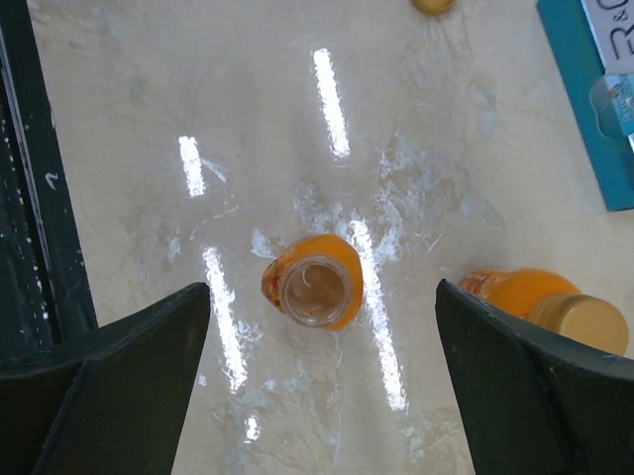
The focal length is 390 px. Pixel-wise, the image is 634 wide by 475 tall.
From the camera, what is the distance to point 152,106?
1.018 ft

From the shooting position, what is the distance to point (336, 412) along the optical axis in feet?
1.021

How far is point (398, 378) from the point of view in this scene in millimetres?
313

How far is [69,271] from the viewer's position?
307 millimetres

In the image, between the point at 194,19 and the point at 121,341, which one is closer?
the point at 121,341

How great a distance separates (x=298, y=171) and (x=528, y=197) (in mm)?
190

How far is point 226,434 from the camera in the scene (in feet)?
1.011

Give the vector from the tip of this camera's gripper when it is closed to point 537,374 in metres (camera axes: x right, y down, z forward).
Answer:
(0.044, 0.009, -0.071)

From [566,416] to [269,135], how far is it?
0.935 ft

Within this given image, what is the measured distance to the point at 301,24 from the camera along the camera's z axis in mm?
315

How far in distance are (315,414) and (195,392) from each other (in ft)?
0.318

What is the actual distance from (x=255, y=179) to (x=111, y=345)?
9.41 inches

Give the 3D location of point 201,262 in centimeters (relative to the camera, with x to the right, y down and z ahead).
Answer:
(-9.8, 1.5, 31.0)

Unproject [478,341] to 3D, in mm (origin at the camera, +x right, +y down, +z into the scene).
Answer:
(43, 27, 107)

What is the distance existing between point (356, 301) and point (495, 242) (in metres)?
0.153

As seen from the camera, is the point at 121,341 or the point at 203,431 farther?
the point at 203,431

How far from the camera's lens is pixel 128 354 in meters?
0.088

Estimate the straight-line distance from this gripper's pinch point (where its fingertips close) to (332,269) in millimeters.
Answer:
55

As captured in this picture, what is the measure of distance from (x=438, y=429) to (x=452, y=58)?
0.997 feet

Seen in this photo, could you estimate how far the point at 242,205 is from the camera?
0.311 m

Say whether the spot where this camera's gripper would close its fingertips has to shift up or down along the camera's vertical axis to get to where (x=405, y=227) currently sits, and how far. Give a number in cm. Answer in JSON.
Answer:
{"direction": "up", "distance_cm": 3.1}

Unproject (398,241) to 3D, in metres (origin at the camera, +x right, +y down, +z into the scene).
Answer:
(0.060, -0.001, 0.315)

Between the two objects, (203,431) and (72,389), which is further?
(203,431)

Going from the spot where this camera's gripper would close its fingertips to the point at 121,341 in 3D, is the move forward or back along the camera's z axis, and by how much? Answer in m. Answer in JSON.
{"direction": "back", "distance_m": 0.062}

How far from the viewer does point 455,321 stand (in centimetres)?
12.6
